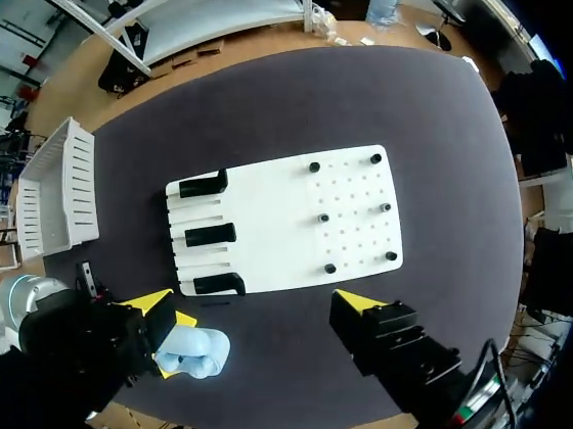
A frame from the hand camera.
Prompt: Can you tell if the case located at (190, 350) is closer to the camera than the spot at (439, 239)? Write 1 for yes and 0 for no.
Response: 1

Prompt: Compute the depth difference, the spot at (111, 83) minus the spot at (117, 117).
Response: 640 mm

Prompt: how far between the spot at (439, 239) and the case located at (190, 350)
Response: 314 mm

Prompt: How far is the spot at (428, 246) to the spot at (357, 232)?
Response: 114 mm

Prompt: Determine whether the spot at (416, 87) is positioned at a distance of less than 100 mm from the camera. Write 1 for yes and 0 for no.
Response: 0

